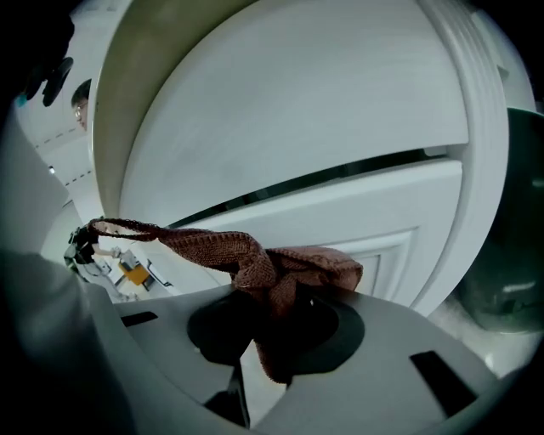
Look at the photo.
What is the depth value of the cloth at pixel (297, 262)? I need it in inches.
3.5 in
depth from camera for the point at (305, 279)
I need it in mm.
86 mm
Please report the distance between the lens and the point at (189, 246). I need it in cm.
7.3 cm
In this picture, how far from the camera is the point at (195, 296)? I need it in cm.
6.6 cm
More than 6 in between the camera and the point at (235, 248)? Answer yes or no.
no
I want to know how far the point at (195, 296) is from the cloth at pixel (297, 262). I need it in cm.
7.3 cm
